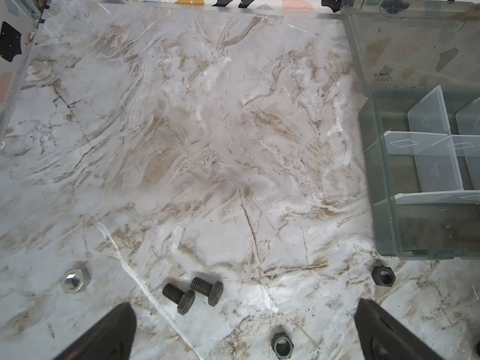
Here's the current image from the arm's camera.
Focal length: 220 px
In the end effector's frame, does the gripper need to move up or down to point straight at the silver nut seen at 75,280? Move the gripper down.
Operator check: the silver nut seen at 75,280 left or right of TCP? From what I can see, left.
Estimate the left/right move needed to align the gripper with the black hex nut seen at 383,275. Something like 166 mm right.
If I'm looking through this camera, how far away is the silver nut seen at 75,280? Approximately 261 mm.
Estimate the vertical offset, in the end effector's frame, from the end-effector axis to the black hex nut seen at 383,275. It's 120 mm down.
